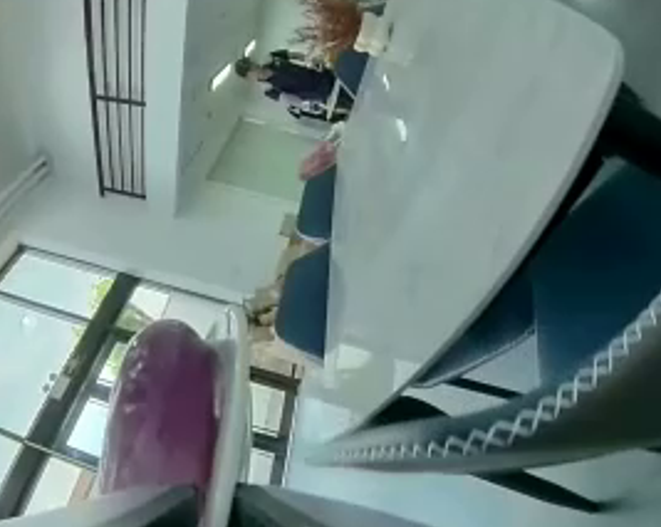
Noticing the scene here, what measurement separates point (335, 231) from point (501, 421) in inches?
36.32

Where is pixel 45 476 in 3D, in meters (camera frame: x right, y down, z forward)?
(-2.716, 2.114, 2.604)

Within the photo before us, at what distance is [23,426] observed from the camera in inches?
109.95

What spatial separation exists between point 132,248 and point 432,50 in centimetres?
507.1

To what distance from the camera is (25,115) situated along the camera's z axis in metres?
4.171

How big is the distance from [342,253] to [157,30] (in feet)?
14.088

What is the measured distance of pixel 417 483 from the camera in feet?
5.106

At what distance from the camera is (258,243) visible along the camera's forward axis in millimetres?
5596

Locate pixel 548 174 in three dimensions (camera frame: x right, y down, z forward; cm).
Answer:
(16.1, -6.6, 27.2)

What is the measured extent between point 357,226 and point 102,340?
420.5cm

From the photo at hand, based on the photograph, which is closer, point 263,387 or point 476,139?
point 476,139

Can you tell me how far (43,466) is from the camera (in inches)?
104.00

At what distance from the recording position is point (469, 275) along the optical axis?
1.138ft

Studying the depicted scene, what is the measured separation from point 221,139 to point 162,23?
3016mm

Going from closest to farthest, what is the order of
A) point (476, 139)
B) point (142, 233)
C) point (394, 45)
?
point (476, 139) < point (394, 45) < point (142, 233)

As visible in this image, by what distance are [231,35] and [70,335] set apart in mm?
5025

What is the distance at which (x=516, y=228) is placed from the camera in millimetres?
296

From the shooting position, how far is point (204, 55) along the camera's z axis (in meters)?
4.521

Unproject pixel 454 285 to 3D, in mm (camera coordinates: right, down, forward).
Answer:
(118, 20, 365)

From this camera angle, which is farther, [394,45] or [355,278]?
[394,45]

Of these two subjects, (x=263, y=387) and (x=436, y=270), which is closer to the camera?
(x=436, y=270)

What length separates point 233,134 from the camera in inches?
284.21

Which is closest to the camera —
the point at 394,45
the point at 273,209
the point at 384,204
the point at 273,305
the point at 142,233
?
the point at 384,204
